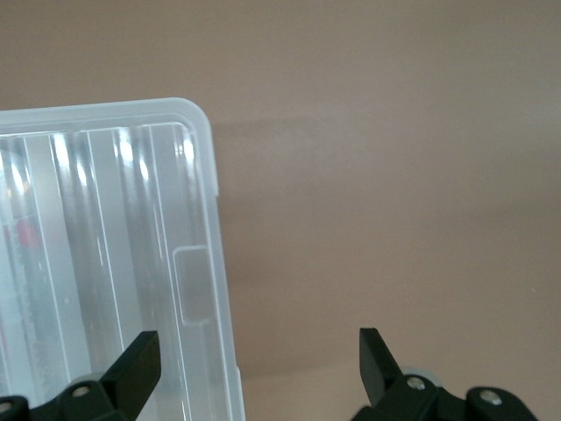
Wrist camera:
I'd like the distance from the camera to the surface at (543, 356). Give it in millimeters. Around 607 millimeters.
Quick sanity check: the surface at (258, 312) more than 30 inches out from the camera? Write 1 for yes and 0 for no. 0
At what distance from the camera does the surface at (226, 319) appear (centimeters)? The camera is 38 centimeters from the surface at (226, 319).
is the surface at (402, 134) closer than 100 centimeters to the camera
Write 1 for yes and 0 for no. 1
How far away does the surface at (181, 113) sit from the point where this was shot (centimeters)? The surface at (181, 113) sits about 35 centimeters away.
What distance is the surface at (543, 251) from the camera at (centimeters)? It's roughly 58 centimeters from the lens.
